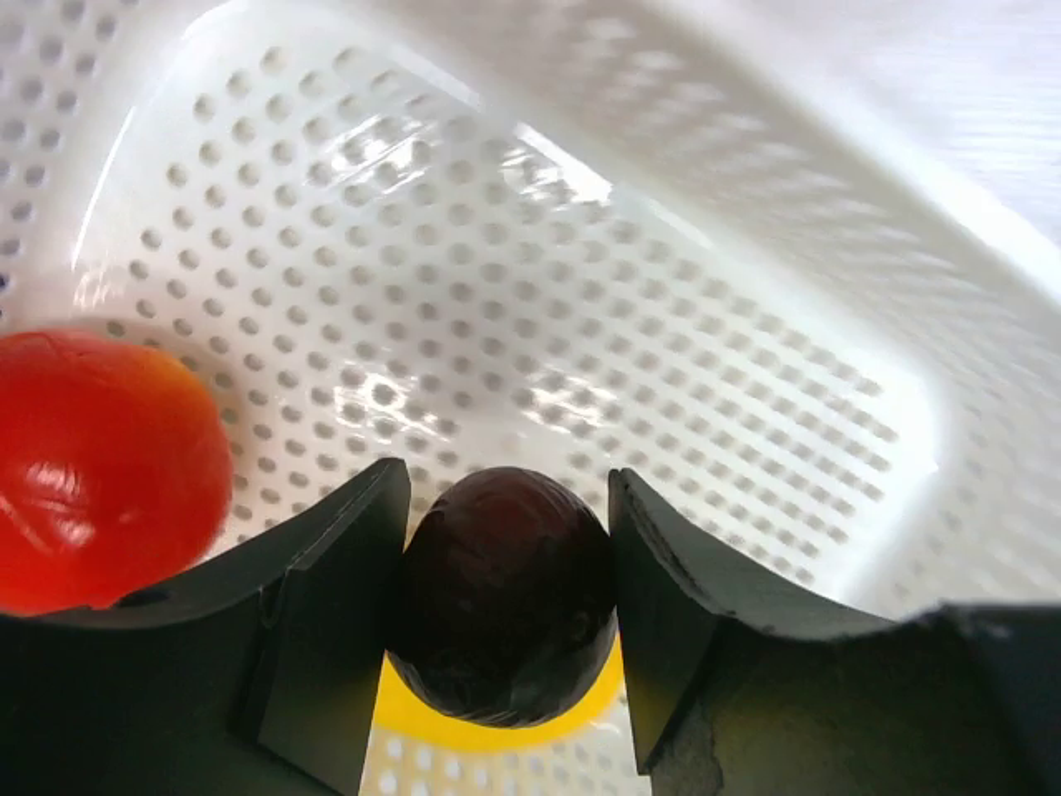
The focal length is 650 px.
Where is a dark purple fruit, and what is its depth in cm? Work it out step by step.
Position in the image: (503, 597)
Opposite edges: (485, 727), (531, 471)
Size in pixels = sqrt((531 - 485)**2 + (727 - 471)**2) = 260 px
True size ~ 5.4 cm
Distance = focal length * true size / size in pixels = 650 * 5.4 / 260 = 13.5 cm
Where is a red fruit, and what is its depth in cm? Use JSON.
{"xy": [101, 470], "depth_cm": 16.0}
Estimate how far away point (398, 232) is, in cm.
20.2
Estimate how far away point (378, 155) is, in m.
0.194
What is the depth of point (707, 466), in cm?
23.8
